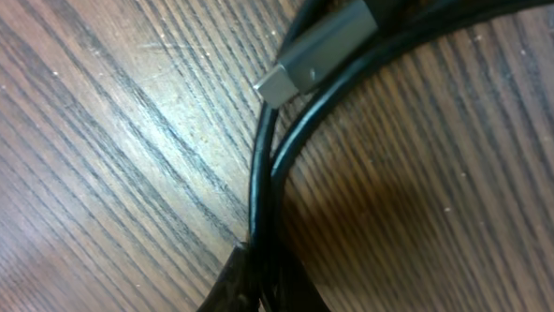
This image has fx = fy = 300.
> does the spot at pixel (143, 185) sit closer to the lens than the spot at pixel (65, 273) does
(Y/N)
Y
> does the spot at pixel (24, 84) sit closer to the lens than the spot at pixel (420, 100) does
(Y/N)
N
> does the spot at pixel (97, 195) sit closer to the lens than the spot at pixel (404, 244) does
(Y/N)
N
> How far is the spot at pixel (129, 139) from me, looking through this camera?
10 centimetres
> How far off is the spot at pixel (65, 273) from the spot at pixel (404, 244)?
13 centimetres
